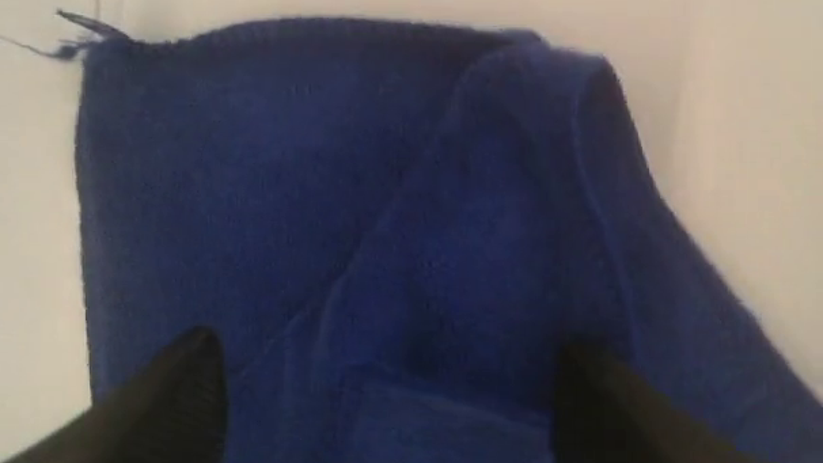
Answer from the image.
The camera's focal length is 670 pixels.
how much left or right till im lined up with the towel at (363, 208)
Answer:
0.2 inches left.
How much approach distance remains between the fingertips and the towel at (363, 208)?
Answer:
3.3 inches.
